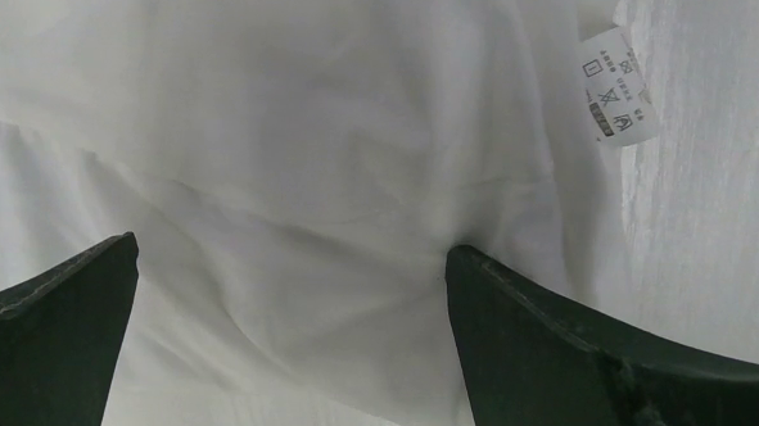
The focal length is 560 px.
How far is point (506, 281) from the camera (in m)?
0.113
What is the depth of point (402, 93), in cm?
13.3
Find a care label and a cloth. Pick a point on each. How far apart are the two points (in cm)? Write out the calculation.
Care label: at (619, 100), depth ≈ 12.7 cm
Cloth: at (245, 69), depth ≈ 14.4 cm
Gap across the image ≈ 8.8 cm
Depth gap = 14.4 - 12.7 = 1.7 cm
Straight-line distance = sqrt(gap across the image^2 + depth gap^2) = sqrt(8.8^2 + 1.7^2) = 9.0 cm
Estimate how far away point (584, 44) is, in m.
0.126
